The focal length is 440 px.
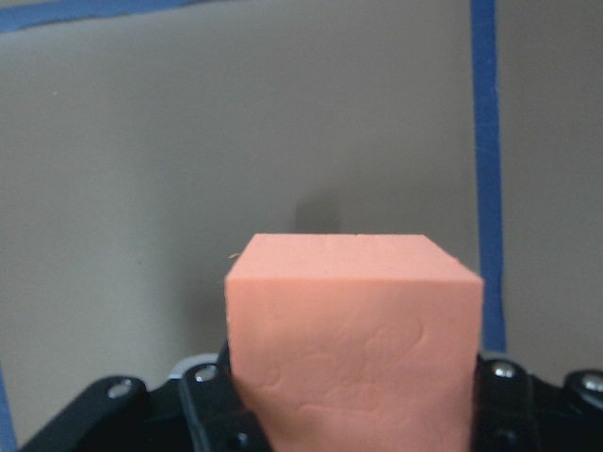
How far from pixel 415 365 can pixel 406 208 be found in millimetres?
92

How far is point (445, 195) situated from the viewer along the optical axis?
185 millimetres

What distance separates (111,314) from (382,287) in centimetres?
15.2

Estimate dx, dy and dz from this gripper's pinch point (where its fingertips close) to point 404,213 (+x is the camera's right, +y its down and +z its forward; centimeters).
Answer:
(2.9, -4.3, 2.8)

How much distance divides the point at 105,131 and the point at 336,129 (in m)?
0.101

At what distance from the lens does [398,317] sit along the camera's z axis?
0.105 meters

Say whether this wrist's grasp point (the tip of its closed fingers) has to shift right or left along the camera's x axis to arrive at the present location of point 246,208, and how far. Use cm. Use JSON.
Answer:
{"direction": "left", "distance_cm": 3.9}

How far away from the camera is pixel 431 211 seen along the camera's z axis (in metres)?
0.187

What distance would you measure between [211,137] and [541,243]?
0.147m

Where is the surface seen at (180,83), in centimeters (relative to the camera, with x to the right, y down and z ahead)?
(-5.5, -6.0, 18.7)

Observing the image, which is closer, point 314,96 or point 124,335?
point 314,96

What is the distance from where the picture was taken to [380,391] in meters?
0.108

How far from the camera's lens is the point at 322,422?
0.358ft

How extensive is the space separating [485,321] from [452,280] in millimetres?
102

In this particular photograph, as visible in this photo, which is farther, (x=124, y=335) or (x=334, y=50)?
(x=124, y=335)

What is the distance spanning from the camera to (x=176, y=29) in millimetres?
184

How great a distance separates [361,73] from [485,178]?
67 millimetres

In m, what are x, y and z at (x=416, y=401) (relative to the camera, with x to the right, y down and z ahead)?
(0.026, 0.044, 0.108)

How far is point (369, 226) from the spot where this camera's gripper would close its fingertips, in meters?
0.051

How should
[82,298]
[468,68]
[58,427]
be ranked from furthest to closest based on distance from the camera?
[82,298] > [468,68] > [58,427]

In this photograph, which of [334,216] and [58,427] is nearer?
[58,427]

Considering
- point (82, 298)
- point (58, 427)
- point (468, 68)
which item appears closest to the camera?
point (58, 427)

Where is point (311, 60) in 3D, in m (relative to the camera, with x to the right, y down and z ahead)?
(0.001, -0.068, 0.182)

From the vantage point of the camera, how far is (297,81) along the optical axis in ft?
0.601

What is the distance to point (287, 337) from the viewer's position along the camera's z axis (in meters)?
0.106

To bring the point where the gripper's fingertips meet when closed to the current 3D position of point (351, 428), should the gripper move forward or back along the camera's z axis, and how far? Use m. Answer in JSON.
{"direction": "back", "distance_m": 0.050}

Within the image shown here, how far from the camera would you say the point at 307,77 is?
0.183 metres
